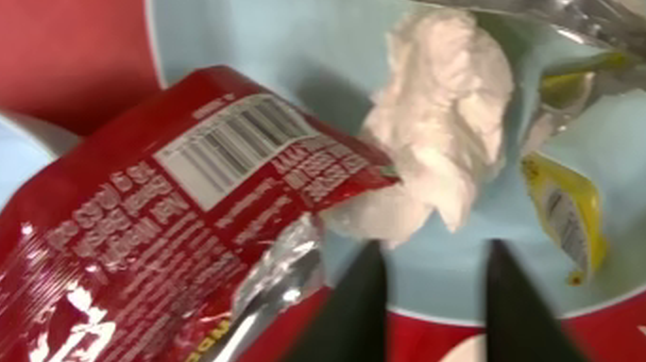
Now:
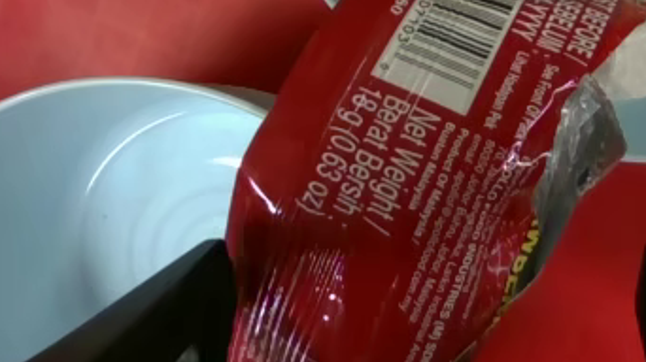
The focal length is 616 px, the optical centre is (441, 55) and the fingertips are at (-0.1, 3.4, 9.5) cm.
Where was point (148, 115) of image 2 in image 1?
out of view
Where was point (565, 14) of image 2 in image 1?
[317, 163]
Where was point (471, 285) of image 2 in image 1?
[153, 347]
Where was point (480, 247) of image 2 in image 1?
[174, 319]
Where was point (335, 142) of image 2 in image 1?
[100, 197]
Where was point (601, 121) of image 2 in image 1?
[312, 253]
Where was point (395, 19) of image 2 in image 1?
[193, 121]
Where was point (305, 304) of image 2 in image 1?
[12, 320]
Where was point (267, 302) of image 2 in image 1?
out of view
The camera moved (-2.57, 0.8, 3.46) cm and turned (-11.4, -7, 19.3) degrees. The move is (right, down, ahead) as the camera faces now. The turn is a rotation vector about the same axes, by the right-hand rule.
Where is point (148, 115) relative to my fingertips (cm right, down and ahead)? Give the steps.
In image 1: out of view, so can't triangulate
Estimated depth ~ 15.1 cm
Right of the camera = (x - centre x) * depth / focal length = (148 - 441) * 15.1 / 616 = -7.2 cm
Down from the camera = (y - centre y) * depth / focal length = (115 - 55) * 15.1 / 616 = 1.5 cm
Offset = (right, down, depth) - fingertips = (-7.2, 1.5, 15.1) - (-0.1, 3.4, 9.5) = (-7.1, -1.9, 5.6) cm
Is that point where the fingertips would close? no
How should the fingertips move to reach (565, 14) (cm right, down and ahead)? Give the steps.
In image 1: (317, 163)
Lens distortion: small
Without the rotation = (317, 163) rotated by (11.4, 7, -19.3) degrees = (415, 62)
Shift in x = 415 - 565 = -150 px
Pixels from centre = 415 - 441 = -26 px
Depth = (focal length * move right - pixels from centre * move ahead) / shift = (616 * (-2.57) - (-26) * 3.46) / (-150) = (-1583.12 - (-89.96)) / (-150) = -1493.16 / (-150) = 10.0 cm
Right of the camera = (x - centre x) * depth / focal length = (565 - 441) * 10.0 / 616 = 2.0 cm
Down from the camera = (y - centre y) * depth / focal length = (14 - 55) * 10.0 / 616 = -0.7 cm
Offset = (right, down, depth) - fingertips = (2.0, -0.7, 10.0) - (-0.1, 3.4, 9.5) = (2.1, -4.1, 0.5) cm
Is that point where the fingertips would close? no
